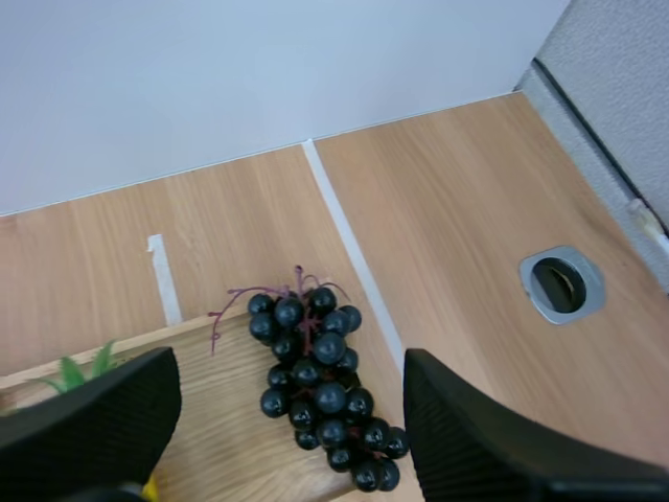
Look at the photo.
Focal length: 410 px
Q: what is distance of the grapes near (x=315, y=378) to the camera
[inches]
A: Roughly 10.5 in.
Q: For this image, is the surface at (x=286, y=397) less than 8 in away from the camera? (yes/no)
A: no
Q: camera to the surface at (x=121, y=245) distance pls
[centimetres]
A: I'd say 35.3 cm.
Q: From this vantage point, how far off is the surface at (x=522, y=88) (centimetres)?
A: Close to 46.8 cm.
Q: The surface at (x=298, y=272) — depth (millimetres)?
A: Roughly 310 mm.
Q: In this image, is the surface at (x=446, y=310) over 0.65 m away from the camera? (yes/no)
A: no
